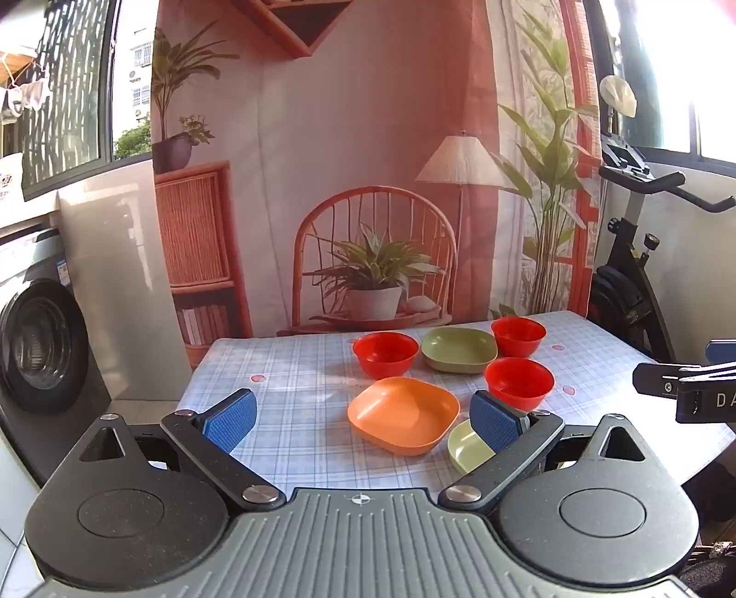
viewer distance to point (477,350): 66.9 cm
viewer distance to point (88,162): 100.8 cm
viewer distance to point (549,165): 79.1 cm
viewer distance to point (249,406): 12.7 cm
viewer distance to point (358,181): 76.2 cm
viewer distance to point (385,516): 5.5 cm
